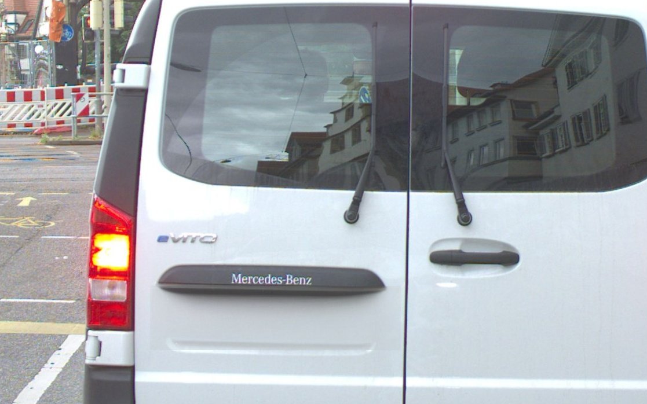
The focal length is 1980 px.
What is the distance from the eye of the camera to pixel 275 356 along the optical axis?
17.9 ft

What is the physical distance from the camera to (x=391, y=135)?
5425 mm

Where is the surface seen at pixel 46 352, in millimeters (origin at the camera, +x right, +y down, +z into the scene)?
(-1565, 844, 11311)

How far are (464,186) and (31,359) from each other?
6.01 meters

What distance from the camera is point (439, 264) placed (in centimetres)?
543

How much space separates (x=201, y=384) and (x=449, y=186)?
0.87m

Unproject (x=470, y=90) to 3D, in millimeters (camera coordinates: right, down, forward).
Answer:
(401, -303, 5408)

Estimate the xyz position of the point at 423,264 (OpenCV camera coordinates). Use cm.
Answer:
(27, 17, 542)

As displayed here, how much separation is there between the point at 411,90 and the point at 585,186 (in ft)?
1.78

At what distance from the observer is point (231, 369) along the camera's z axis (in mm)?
5472

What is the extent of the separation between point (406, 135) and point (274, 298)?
573 mm

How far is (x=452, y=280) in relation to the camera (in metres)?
5.37

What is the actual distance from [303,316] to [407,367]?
319 millimetres

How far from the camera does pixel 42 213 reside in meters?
20.7

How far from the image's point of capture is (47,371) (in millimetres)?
10553

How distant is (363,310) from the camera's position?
18.0 feet

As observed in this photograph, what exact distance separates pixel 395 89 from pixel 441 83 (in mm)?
148

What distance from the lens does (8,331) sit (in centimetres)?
1205
